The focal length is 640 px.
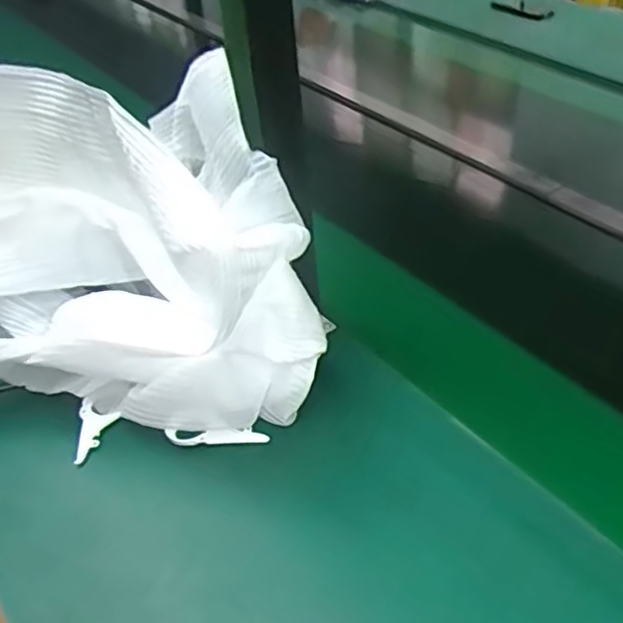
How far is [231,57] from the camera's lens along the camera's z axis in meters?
0.57

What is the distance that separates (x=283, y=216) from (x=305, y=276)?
0.07 meters

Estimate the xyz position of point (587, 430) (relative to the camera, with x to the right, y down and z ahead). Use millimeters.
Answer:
(298, 128, 650)

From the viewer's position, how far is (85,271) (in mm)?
674

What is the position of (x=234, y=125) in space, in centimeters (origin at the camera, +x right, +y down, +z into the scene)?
(-6.1, -15.1, 58.8)

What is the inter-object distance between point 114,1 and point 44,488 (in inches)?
72.55

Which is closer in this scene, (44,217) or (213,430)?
(213,430)

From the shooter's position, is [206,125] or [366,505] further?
[206,125]

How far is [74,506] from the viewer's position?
535 mm

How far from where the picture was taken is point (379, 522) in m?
0.50

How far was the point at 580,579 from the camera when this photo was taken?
441 millimetres

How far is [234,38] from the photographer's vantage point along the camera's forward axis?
0.55m

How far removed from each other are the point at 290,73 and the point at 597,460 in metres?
0.48

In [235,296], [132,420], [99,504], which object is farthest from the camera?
[132,420]

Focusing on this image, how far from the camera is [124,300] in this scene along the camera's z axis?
624mm

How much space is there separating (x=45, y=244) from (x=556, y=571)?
542 millimetres

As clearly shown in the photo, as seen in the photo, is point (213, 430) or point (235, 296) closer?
point (235, 296)

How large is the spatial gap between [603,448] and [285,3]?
50.9cm

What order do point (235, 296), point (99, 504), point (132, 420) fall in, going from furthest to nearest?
point (132, 420)
point (99, 504)
point (235, 296)

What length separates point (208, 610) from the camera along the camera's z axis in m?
0.45

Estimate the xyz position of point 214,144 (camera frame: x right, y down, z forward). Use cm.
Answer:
(-8.1, -14.1, 61.4)

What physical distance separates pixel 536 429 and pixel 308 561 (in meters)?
0.32

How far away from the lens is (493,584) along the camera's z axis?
1.487ft
